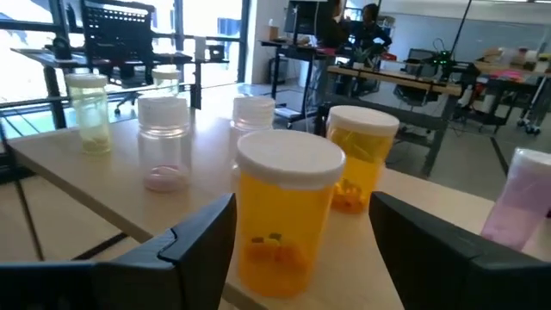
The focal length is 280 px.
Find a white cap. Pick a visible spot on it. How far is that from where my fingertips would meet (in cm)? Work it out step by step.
Where the fingertips would meet: at (307, 202), depth ≈ 10.9 cm
White cap: at (291, 158), depth ≈ 10.4 cm
Forward = object depth - fingertip depth = 10.4 - 10.9 = -0.5 cm
Right of the fingertips ≈ -0.7 cm
Down from the fingertips ≈ -1.7 cm
Distance = √(forward² + right² + down²) = √((-0.5)² + (-0.7)² + (-1.7)²) = 1.9 cm
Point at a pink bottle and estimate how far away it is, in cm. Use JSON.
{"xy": [521, 207], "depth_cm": 17.0}
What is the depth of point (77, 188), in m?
0.185
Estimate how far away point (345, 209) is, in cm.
19.8
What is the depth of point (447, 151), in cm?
354.2
